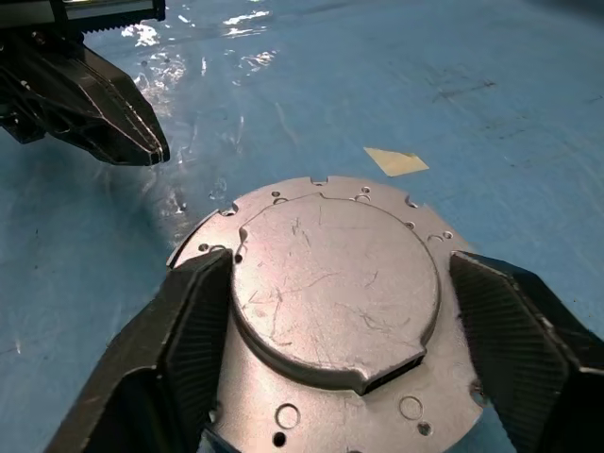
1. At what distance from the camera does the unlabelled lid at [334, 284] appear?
0.092 metres
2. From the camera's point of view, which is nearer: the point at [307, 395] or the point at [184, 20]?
The point at [307, 395]
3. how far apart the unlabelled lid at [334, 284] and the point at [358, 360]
0.020 metres
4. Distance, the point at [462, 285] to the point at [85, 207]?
0.177 metres
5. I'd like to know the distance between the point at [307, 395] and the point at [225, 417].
0.018 metres
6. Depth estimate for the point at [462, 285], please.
0.093 metres
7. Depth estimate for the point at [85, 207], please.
0.187 metres
